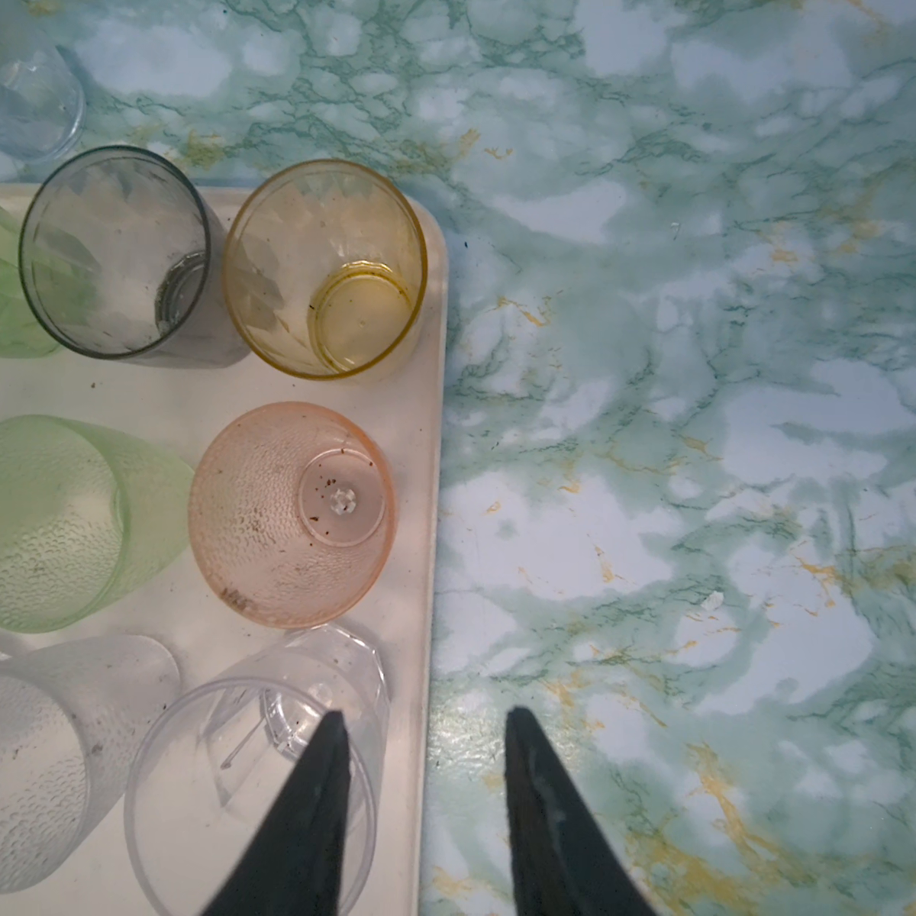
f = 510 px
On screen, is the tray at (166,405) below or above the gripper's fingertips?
Above.
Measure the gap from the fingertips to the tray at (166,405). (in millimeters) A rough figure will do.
225 mm.
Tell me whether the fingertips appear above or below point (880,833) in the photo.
Above.
